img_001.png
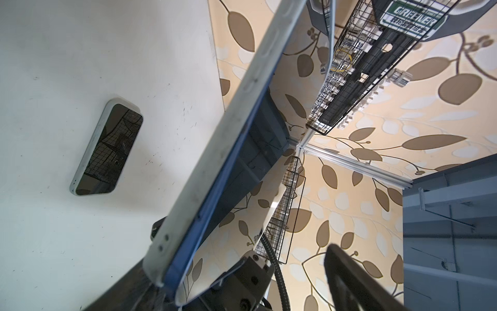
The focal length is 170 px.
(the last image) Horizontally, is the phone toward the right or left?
left

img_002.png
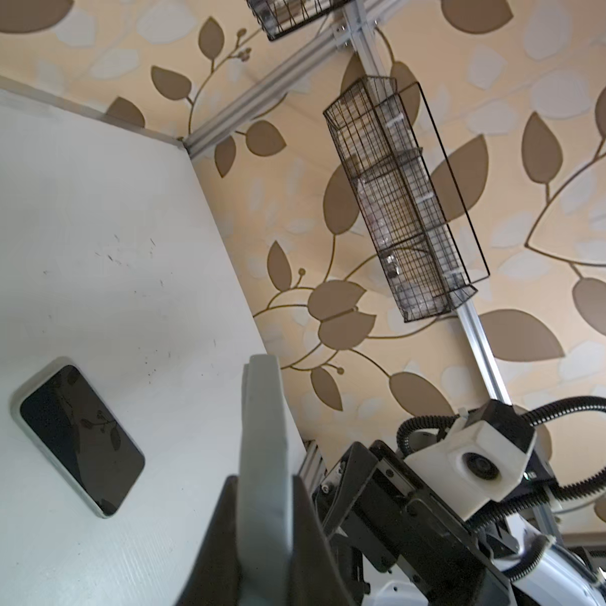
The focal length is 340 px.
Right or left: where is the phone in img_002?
left

